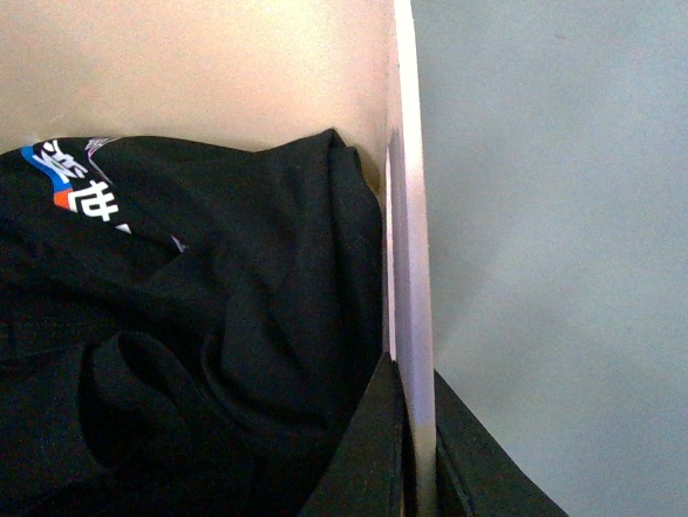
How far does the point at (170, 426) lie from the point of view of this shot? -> Roughly 25.7 cm.
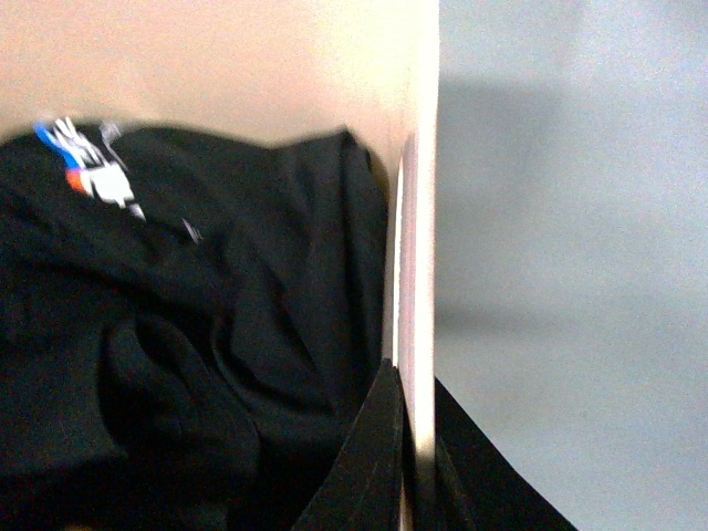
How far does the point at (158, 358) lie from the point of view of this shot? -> Roughly 26.2 cm.
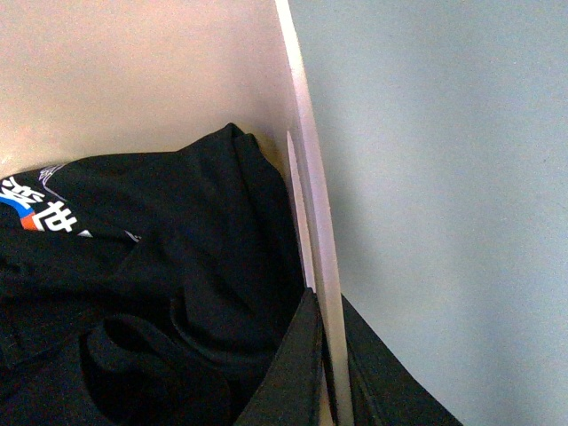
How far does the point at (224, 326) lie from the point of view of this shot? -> Roughly 23.1 cm.
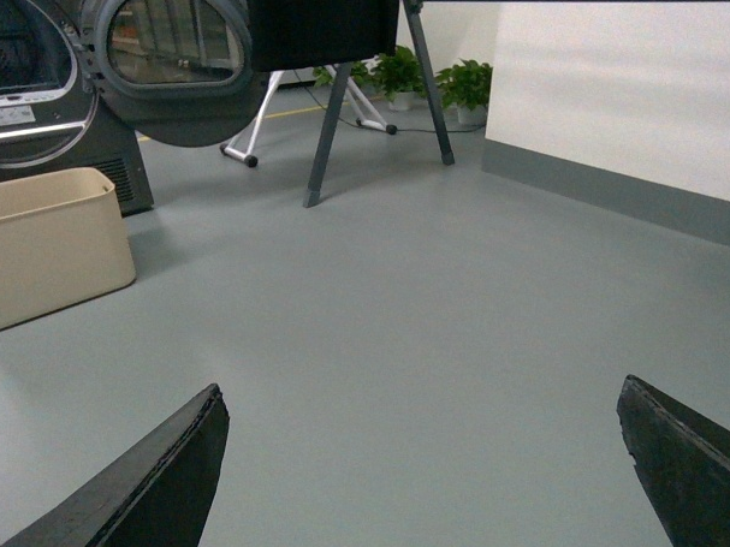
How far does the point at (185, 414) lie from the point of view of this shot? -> Roughly 8.7 cm.
